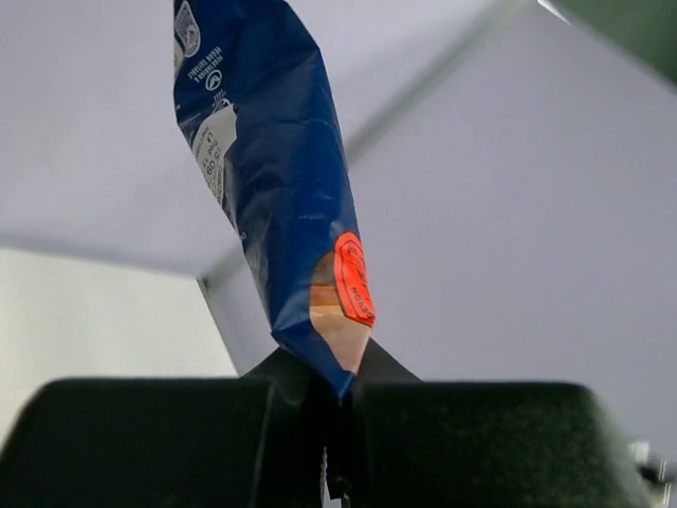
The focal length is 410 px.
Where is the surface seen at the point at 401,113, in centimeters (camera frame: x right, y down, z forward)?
(13.2, -31.0, 88.5)

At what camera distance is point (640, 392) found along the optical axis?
62.0 centimetres

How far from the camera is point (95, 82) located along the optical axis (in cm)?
52.7

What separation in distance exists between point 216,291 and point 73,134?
548 millimetres

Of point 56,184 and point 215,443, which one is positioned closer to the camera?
point 215,443

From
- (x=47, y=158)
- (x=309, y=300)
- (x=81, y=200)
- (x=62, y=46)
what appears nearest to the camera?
(x=309, y=300)

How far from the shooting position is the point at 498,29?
825 millimetres

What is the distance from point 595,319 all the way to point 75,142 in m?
0.833

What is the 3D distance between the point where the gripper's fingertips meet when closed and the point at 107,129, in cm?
58.5

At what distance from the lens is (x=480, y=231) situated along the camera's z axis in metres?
0.773

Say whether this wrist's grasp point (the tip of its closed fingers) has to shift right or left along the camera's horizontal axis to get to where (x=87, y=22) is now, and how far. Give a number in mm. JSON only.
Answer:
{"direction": "left", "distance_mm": 291}

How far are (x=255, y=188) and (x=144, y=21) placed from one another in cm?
52.7

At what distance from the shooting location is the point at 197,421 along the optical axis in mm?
31

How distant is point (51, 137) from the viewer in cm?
55.4

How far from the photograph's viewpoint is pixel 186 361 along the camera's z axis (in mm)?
806

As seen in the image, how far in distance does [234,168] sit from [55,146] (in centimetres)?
60.0

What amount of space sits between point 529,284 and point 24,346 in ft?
2.610

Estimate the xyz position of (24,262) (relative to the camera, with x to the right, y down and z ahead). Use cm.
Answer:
(-51.5, 0.8, 66.6)

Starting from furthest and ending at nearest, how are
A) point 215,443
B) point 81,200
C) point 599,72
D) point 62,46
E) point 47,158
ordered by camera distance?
point 599,72 > point 81,200 > point 47,158 > point 62,46 > point 215,443

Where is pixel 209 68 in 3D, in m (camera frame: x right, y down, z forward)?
(-0.040, -0.058, 0.126)

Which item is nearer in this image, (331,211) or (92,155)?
(331,211)

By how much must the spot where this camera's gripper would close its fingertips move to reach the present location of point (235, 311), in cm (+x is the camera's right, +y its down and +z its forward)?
(-25.9, 11.5, 87.7)

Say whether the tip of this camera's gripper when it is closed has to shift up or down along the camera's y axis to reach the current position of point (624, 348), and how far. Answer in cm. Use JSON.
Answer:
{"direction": "down", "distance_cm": 12.3}

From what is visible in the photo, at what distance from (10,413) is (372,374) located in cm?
62.6

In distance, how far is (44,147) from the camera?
0.562m

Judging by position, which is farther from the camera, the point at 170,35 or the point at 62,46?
the point at 170,35

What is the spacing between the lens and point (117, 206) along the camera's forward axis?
705mm
